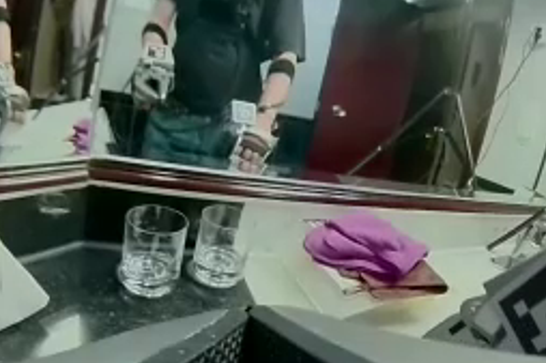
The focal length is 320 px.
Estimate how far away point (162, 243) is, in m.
0.36
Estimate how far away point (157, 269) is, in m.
0.37
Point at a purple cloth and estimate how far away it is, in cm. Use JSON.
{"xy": [351, 243], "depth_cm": 43.6}
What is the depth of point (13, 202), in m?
0.34
